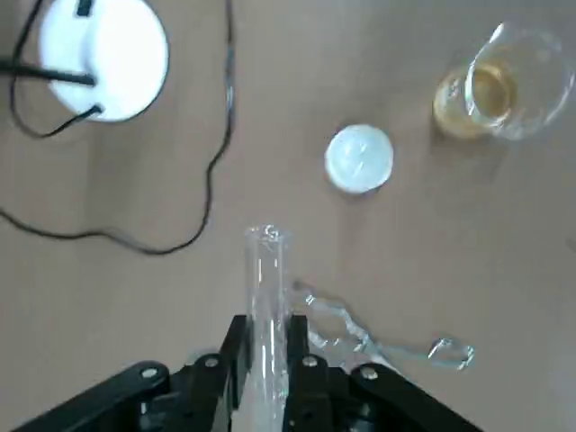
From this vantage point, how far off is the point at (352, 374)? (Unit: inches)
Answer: That's 4.2 inches.
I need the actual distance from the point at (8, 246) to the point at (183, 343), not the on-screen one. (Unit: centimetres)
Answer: approx 25.1 centimetres
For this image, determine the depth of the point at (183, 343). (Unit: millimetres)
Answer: 439 millimetres, roughly.
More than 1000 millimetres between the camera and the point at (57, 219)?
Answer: nope
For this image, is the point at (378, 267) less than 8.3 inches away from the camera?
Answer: nope
